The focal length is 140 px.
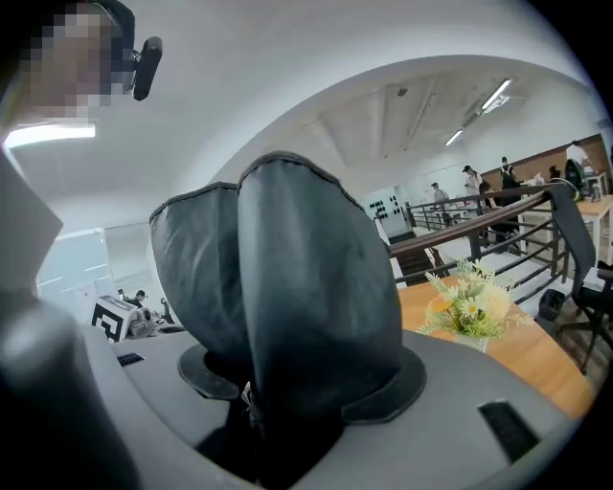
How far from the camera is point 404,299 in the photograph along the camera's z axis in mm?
648

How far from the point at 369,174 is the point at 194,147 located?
21.467 ft

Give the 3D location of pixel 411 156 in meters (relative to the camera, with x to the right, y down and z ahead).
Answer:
(4.590, -3.865, 4.930)

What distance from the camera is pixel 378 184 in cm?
593.0

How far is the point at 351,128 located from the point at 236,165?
12.474 feet

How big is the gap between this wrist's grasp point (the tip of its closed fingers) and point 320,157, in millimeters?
5529

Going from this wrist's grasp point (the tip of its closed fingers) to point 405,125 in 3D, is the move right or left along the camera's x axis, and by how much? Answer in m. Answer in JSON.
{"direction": "right", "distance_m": 3.187}

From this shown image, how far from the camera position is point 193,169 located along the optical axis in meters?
1.55

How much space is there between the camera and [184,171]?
167.7 centimetres

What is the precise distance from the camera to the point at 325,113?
265.9 centimetres

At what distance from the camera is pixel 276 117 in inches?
37.55

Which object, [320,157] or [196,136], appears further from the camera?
[320,157]

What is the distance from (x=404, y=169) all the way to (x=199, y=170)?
7284mm

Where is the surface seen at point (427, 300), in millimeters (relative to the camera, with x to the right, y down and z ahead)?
(583, 269, 551)

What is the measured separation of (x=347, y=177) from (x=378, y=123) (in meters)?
3.14

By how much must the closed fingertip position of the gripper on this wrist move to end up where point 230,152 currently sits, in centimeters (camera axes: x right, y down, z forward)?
(-75.3, -98.2, 111.2)

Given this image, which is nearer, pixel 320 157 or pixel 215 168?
pixel 215 168

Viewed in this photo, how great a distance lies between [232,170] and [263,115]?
70.8 centimetres

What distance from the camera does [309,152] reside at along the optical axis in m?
4.20

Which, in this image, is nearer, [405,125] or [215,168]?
[215,168]

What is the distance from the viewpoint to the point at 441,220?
332.4 cm

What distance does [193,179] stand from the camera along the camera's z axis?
1.57 metres

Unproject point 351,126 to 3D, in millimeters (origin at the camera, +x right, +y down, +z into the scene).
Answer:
(1262, -3323, 3319)

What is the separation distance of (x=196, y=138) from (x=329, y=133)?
340.2 cm
